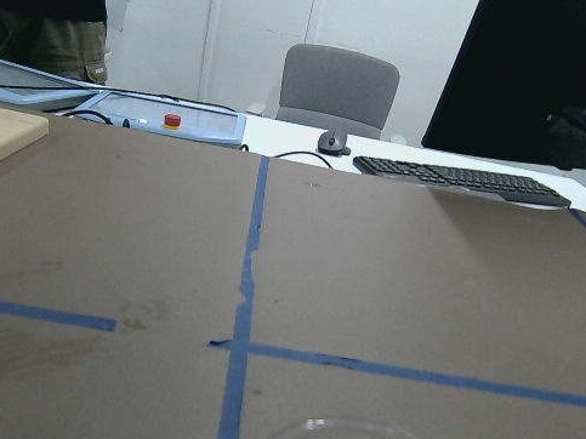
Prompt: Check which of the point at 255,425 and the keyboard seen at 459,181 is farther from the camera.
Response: the keyboard seen at 459,181

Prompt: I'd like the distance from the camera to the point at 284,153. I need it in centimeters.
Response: ~110.0 centimetres

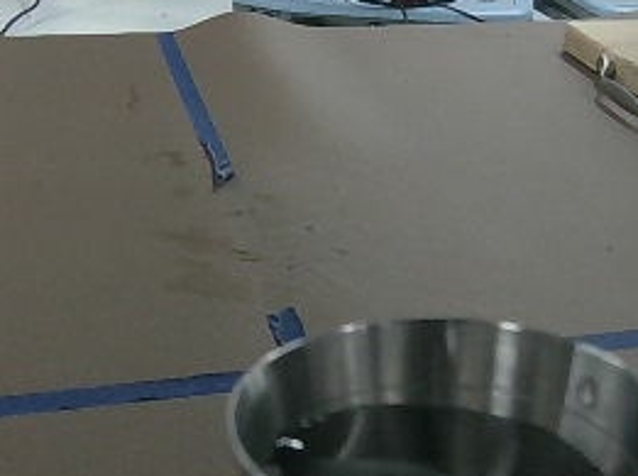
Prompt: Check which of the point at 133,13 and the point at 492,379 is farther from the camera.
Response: the point at 133,13

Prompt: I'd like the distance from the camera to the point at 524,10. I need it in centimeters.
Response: ~109.3 centimetres

